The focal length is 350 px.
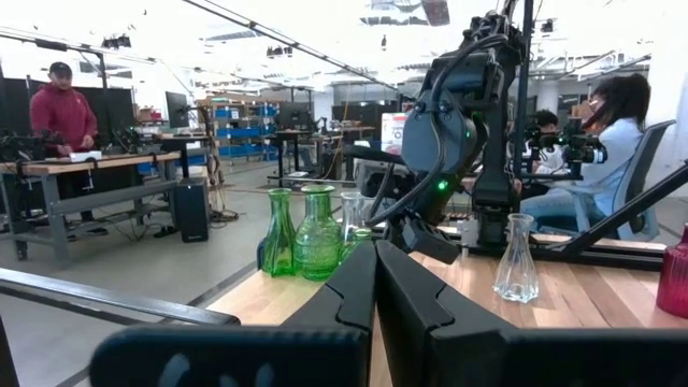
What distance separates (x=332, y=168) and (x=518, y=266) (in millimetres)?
4902

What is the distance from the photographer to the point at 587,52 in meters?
4.656

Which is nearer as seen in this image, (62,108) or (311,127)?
(62,108)

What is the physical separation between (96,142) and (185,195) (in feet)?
3.162

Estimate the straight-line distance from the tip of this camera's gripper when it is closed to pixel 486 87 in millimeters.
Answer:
314

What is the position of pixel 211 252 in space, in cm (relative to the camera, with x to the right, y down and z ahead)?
(-124.4, 50.7, 319.9)

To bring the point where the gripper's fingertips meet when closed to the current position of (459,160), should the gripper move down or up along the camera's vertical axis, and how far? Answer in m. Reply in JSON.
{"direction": "up", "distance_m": 0.052}

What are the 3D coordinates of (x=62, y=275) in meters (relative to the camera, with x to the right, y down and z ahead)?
(-2.246, 0.624, 2.728)

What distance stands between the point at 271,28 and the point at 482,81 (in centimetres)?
532.2

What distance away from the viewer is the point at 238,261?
9.792ft

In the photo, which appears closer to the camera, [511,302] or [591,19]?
[511,302]

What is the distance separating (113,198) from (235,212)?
1.409 meters

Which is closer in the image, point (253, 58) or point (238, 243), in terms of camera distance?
point (238, 243)

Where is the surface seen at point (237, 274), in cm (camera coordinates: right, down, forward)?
(-85.1, 60.5, 270.8)

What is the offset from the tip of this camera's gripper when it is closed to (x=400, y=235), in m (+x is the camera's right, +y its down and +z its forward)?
(0.049, 0.023, 0.269)

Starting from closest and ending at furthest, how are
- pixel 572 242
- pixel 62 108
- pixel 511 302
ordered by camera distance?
pixel 511 302 < pixel 572 242 < pixel 62 108

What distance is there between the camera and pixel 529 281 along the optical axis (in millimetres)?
545

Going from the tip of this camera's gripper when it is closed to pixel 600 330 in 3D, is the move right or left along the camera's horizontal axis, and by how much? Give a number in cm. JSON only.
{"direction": "right", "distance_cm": 1.6}

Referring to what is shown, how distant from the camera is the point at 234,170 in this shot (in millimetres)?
5659

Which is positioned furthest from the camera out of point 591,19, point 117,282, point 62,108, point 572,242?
point 591,19

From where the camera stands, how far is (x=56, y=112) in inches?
118.94

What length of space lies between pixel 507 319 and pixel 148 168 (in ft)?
13.593

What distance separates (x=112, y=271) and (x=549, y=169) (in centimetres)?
326.0

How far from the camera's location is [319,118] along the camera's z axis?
17.632 ft

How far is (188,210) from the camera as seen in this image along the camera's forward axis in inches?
139.08

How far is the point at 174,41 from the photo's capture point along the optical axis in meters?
4.931

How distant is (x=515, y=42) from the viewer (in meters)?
0.524
